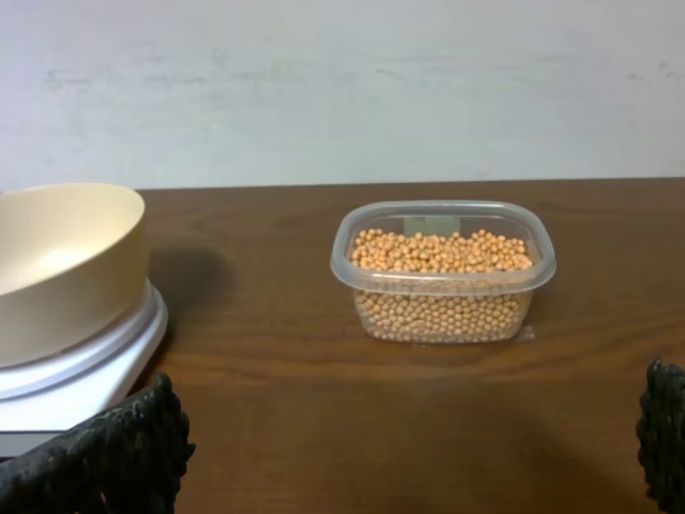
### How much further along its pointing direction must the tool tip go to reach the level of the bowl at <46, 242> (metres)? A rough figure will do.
0.27 metres

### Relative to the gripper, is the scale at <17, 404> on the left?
Yep

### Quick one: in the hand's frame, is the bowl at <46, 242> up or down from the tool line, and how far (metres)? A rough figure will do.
Down by 0.07 metres

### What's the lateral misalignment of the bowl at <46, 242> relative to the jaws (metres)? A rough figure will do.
Left by 0.29 metres

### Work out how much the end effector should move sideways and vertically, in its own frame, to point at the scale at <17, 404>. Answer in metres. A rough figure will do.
Left by 0.24 metres, down by 0.13 metres

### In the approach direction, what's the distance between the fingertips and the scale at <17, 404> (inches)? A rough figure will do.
6 inches

